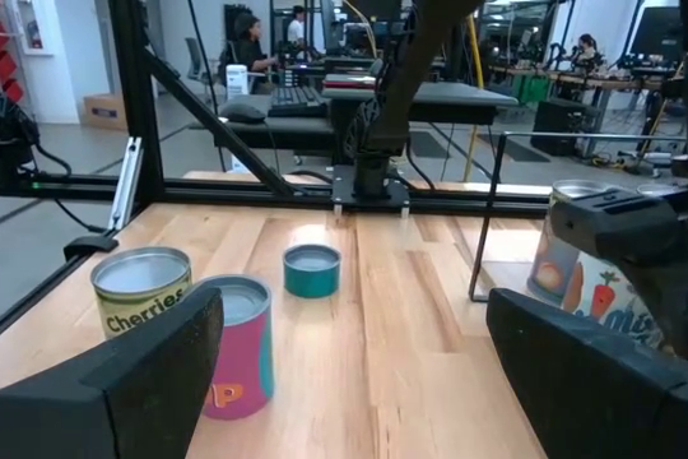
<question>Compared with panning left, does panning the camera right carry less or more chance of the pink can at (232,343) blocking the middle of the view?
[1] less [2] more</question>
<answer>1</answer>
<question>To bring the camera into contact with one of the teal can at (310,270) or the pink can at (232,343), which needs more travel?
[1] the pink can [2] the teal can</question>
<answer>2</answer>
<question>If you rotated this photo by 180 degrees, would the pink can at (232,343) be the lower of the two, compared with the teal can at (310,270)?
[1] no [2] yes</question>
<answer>1</answer>
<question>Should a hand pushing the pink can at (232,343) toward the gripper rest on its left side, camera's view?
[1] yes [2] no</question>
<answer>1</answer>
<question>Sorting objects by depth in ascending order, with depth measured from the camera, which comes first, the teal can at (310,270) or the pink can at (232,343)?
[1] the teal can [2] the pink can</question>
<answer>2</answer>
